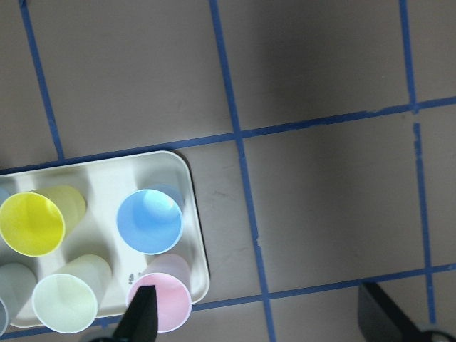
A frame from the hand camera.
Q1. Shift needed to aim at the cup at x=67, y=297, excluding any forward motion?
[A] right: 0.213 metres and down: 0.122 metres
[B] right: 0.213 metres and up: 0.122 metres
[C] left: 0.213 metres and up: 0.122 metres
[D] left: 0.213 metres and down: 0.122 metres
A1. [D]

Q2. If the hand keeps moving straight where it points, how far until the fingertips are level with the cup at x=67, y=297?
[A] 0.470 metres
[B] 0.229 metres
A2. [B]

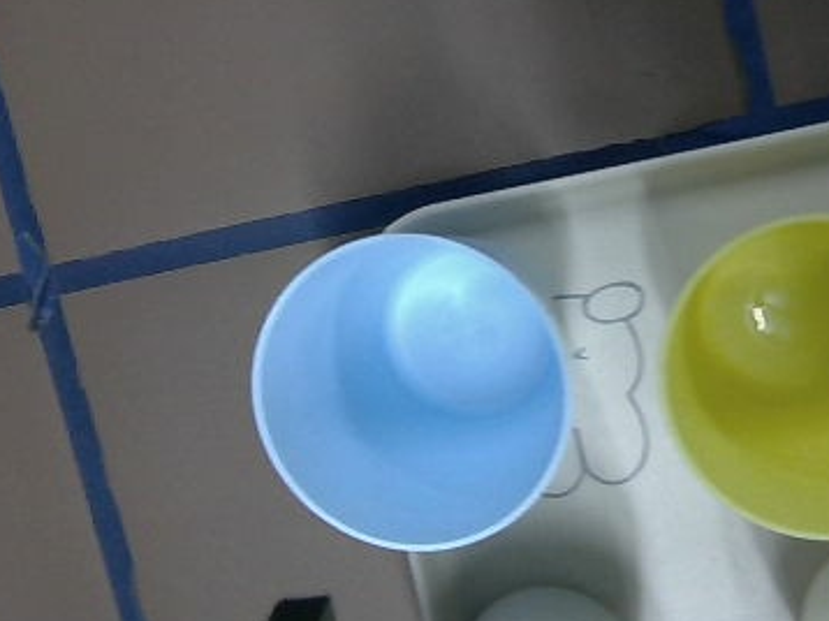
Q3. If the hand keeps moving straight where it points, how far until the fingertips are level with the cup at x=411, y=376?
[A] 0.167 metres
[B] 0.338 metres
[C] 0.082 metres
A3. [A]

